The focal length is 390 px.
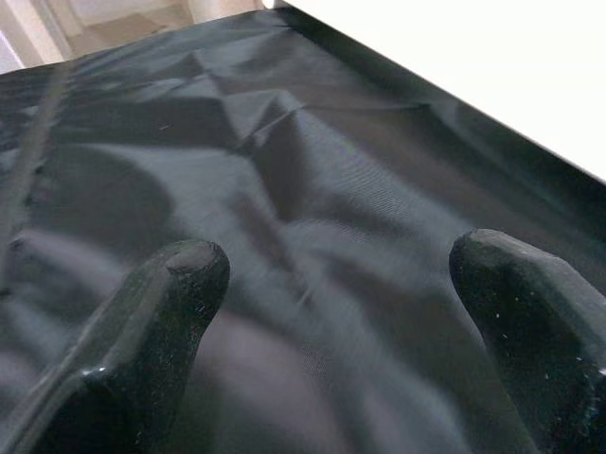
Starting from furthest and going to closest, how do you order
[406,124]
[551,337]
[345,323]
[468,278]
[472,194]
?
[406,124]
[472,194]
[345,323]
[468,278]
[551,337]

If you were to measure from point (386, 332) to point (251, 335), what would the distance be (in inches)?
1.87

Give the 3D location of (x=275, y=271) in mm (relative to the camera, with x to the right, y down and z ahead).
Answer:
(-12, 18, 159)

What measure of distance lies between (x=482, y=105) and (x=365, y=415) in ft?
0.490

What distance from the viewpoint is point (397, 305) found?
5.42 inches

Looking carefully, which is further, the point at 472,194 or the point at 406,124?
the point at 406,124

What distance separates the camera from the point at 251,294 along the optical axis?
15.1 cm

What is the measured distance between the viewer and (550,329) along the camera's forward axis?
0.064 metres

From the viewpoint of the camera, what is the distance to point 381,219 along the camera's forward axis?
169 millimetres

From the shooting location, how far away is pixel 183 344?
2.90 inches

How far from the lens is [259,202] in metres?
0.192

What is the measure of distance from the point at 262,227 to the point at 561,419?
0.443ft

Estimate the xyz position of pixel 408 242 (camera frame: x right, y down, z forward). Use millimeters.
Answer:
(43, 6, 158)

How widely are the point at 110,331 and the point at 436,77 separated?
0.204m

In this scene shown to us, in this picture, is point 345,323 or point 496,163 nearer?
point 345,323

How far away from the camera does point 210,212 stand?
19.0 cm

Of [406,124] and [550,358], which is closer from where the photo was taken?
[550,358]

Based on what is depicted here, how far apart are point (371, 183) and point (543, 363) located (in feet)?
0.419

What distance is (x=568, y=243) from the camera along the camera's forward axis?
15.1cm

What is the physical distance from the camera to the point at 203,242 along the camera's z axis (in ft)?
0.308

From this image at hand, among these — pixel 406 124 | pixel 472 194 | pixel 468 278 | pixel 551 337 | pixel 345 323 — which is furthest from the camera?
pixel 406 124

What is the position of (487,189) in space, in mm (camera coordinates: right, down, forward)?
(85, -17, 179)

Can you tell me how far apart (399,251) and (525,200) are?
0.219ft
